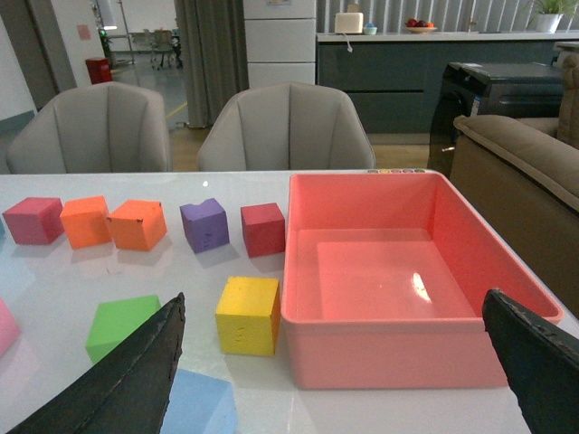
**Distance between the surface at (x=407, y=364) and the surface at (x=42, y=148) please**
Looks like 43.6in.

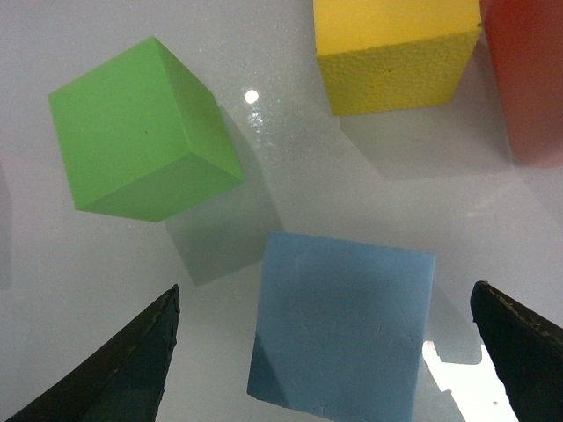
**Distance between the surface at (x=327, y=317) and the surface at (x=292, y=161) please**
Looks like 4.4in.

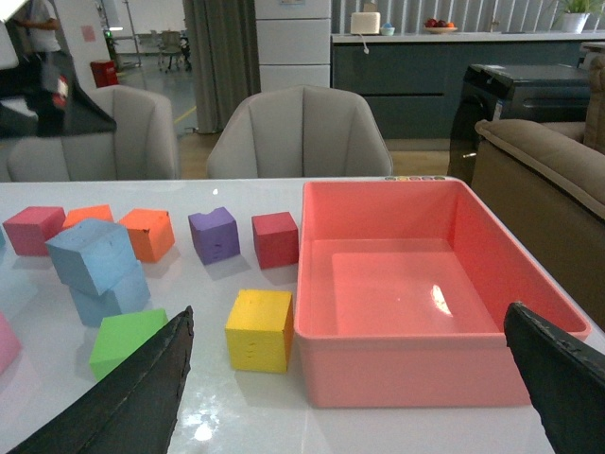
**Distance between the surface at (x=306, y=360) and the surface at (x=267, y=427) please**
Looks like 3.3in.

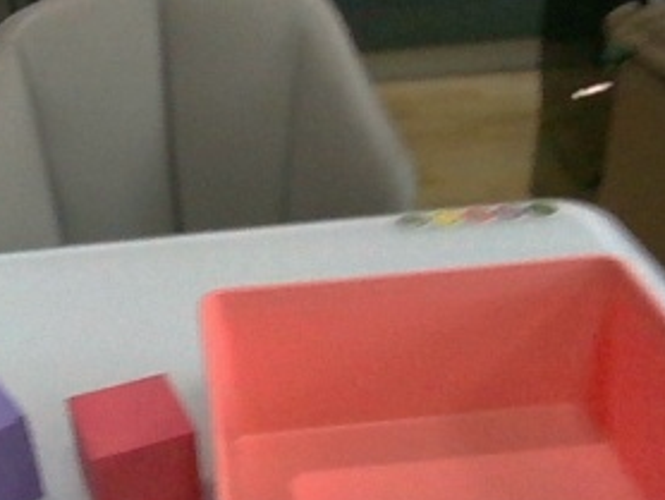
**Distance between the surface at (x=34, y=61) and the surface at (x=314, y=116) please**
Looks like 11.1in.

